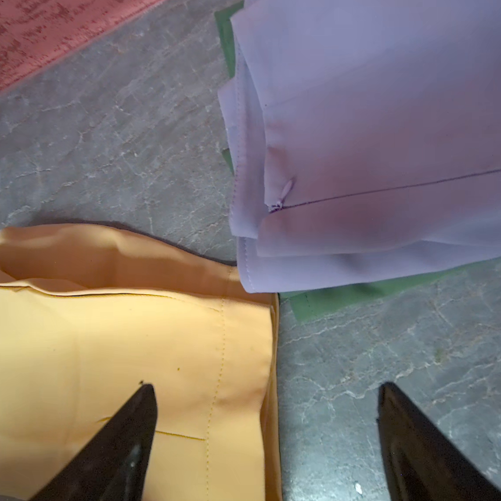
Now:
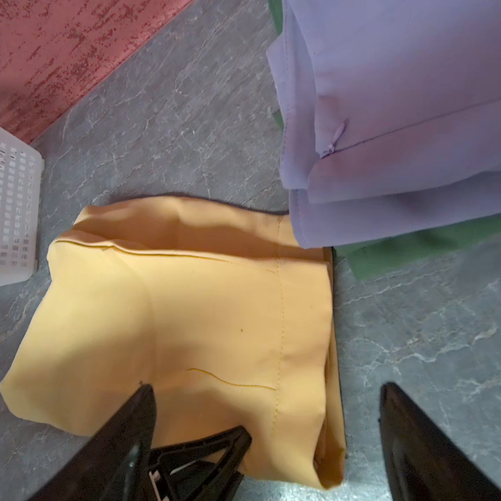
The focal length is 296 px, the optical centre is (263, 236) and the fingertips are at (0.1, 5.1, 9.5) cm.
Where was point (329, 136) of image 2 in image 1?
[278, 191]
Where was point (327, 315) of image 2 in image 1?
[267, 358]
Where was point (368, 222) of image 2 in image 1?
[311, 273]
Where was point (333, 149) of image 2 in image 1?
[281, 205]
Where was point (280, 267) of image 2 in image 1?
[225, 306]
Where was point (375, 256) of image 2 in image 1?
[315, 300]
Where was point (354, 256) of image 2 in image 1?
[296, 299]
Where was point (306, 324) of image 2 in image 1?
[244, 366]
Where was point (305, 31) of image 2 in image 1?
[258, 82]
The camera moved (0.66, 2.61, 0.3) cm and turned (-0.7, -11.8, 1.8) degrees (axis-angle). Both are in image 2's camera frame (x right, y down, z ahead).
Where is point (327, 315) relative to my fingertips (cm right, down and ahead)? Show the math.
Match in image 1: (267, 358)
Lens distortion: small, but non-square pixels can throw off triangulation
Depth: about 20.6 cm
Right of the camera: about 4.5 cm
Down from the camera: about 5.1 cm
From the fingertips = (right, down, depth) - fingertips = (4.5, 5.1, 20.6) - (0.1, 5.1, 9.5) = (4.4, 0.0, 11.1) cm
Would the fingertips close on that exact spot? no
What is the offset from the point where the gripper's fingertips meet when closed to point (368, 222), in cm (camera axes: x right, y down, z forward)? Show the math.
Match in image 1: (311, 273)
Lens distortion: small, but non-square pixels can throw off triangulation
Depth: about 17.4 cm
Right of the camera = (x - centre x) * depth / focal length = (368 - 263) * 17.4 / 296 = 6.2 cm
Down from the camera = (y - centre y) * depth / focal length = (222 - 236) * 17.4 / 296 = -0.8 cm
From the fingertips = (right, down, depth) - fingertips = (6.2, -0.8, 17.4) - (0.1, 5.1, 9.5) = (6.1, -5.9, 7.9) cm
Would the fingertips close on that exact spot? no
